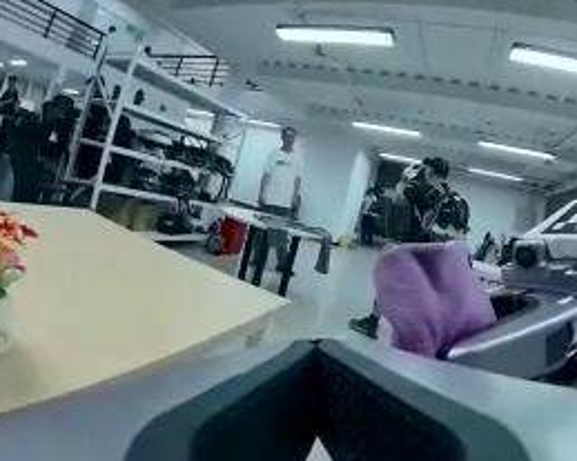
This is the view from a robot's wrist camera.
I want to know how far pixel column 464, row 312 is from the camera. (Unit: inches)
Maybe 7.5 inches.
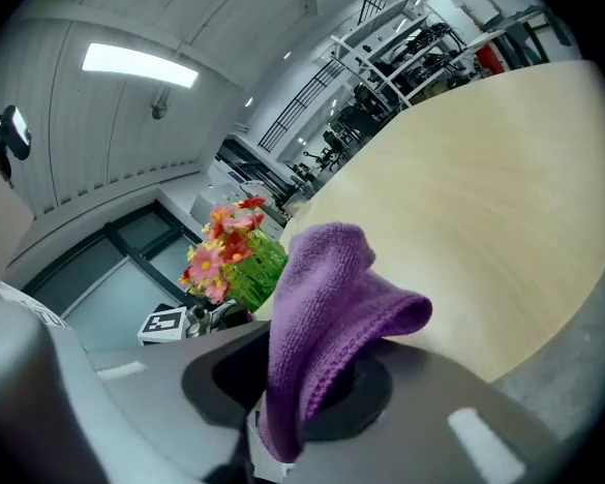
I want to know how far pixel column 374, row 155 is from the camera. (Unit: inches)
Maybe 22.1 inches.
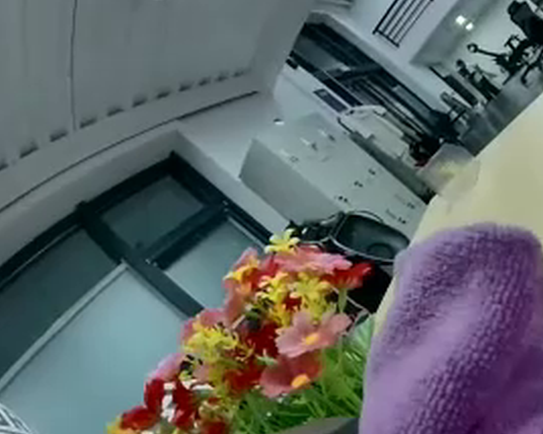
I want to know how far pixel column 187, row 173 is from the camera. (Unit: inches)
Maybe 119.4 inches.
